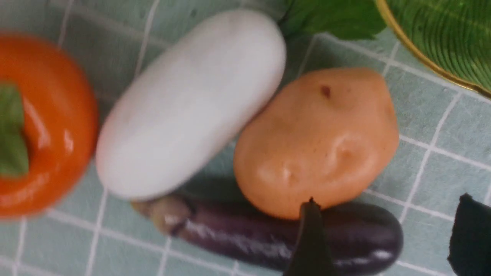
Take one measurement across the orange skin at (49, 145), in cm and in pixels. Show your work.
Physical size ≈ 8.7 cm
Endpoints: (49, 43), (49, 206)
Size in the image = 206 - 43 = 163 px
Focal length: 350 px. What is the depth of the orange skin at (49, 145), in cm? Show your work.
Distance from the camera = focal length · physical size / size in the image = 350 · 8.7 / 163 = 18.7 cm
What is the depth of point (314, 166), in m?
0.171
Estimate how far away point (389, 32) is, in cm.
21.7
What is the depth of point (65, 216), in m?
0.237
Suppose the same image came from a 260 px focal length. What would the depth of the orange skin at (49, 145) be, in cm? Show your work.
Distance from the camera = focal length · physical size / size in the image = 260 · 8.7 / 163 = 13.9 cm
